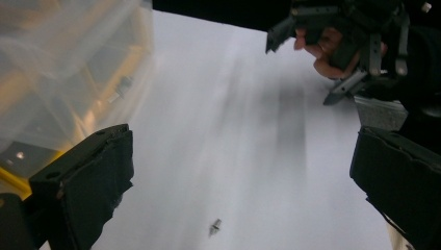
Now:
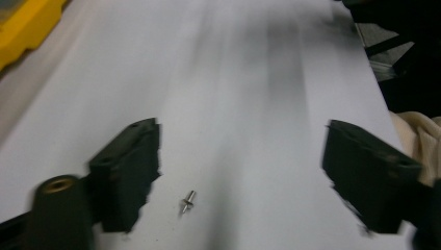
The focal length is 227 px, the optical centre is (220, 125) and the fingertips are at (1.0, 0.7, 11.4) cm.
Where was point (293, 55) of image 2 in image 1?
[298, 116]
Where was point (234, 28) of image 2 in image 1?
[253, 93]
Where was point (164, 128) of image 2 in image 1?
[200, 173]
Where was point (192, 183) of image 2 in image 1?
[218, 213]
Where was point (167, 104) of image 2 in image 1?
[202, 155]
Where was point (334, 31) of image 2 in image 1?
[333, 96]
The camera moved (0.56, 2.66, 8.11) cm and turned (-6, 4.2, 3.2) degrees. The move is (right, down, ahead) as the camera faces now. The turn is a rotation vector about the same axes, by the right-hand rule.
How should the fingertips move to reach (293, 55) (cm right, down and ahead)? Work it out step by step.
Match in image 1: (298, 116)
Lens distortion: small
Corrected for the turn = (298, 116) rotated by (6, -4.2, -3.2) degrees = (279, 89)
Shift in y = 89 - 55 = 34 px
Pixels from centre = 89 - 125 = -36 px
Depth = (focal length * move down - pixels from centre * move ahead) / shift = (227 * 2.66 - (-36) * 8.11) / 34 = (603.82 - (-291.96)) / 34 = 895.78 / 34 = 26.3 cm
Right of the camera = (x - centre x) * depth / focal length = (293 - 220) * 26.3 / 227 = 8.5 cm
Down from the camera = (y - centre y) * depth / focal length = (55 - 125) * 26.3 / 227 = -8.1 cm
From the fingertips = (right, down, depth) - fingertips = (8.5, -8.1, 26.3) - (1.0, 0.7, 11.4) = (7.5, -8.8, 14.9) cm
Between the fingers? no
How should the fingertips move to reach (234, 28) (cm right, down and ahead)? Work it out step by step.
Match in image 1: (253, 93)
Lens distortion: small
Corrected for the turn = (253, 93) rotated by (6, -4.2, -3.2) degrees = (234, 67)
Shift in y = 67 - 28 = 39 px
Pixels from centre = 67 - 125 = -58 px
Depth = (focal length * move down - pixels from centre * move ahead) / shift = (227 * 2.66 - (-58) * 8.11) / 39 = (603.82 - (-470.38)) / 39 = 1074.2 / 39 = 27.5 cm
Right of the camera = (x - centre x) * depth / focal length = (234 - 220) * 27.5 / 227 = 1.7 cm
Down from the camera = (y - centre y) * depth / focal length = (28 - 125) * 27.5 / 227 = -11.8 cm
From the fingertips = (right, down, depth) - fingertips = (1.7, -11.8, 27.5) - (1.0, 0.7, 11.4) = (0.7, -12.5, 16.1) cm
Between the fingers? no
